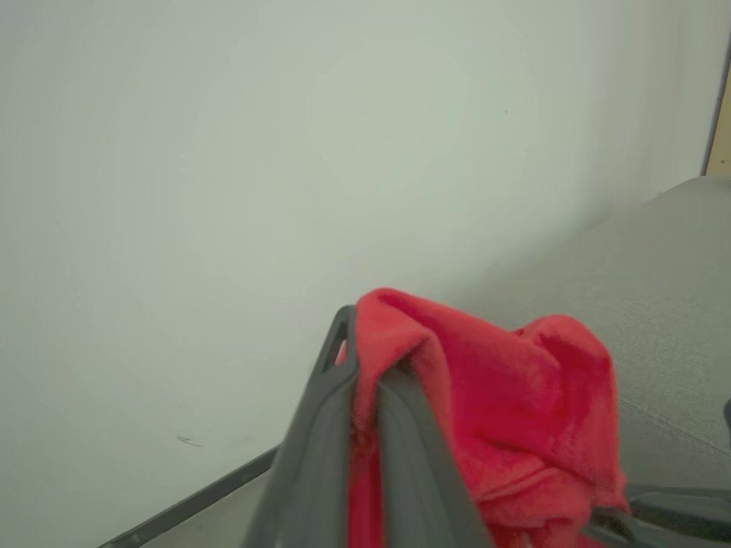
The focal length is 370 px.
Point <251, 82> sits 578 mm from the camera.
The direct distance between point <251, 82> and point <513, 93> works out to 613 mm.
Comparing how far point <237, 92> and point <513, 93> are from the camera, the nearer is point <237, 92>.
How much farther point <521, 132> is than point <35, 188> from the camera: 440 mm.
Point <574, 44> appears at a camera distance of 930 mm.
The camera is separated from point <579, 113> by 1021 mm.
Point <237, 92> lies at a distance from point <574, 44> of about 868 mm.
